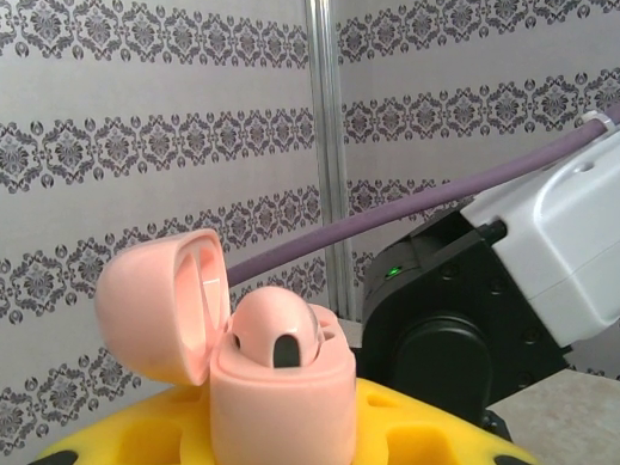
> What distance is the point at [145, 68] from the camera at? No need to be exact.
About 22 inches.
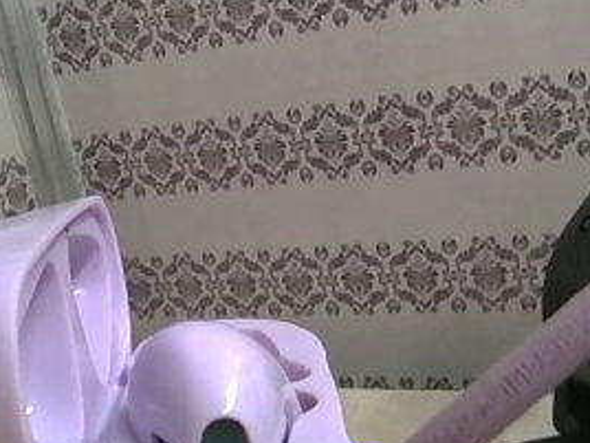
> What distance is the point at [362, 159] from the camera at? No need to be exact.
About 30 inches.
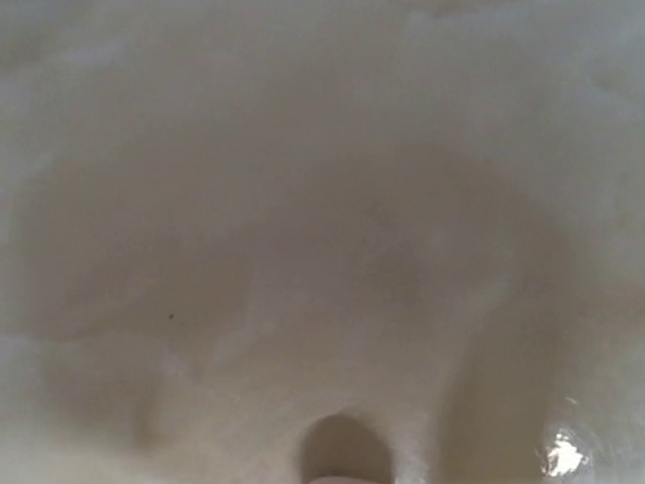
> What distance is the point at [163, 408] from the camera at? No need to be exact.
About 4 inches.
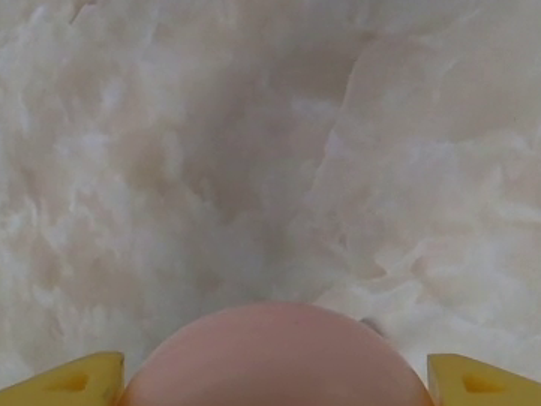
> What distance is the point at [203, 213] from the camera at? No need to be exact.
About 12 inches.
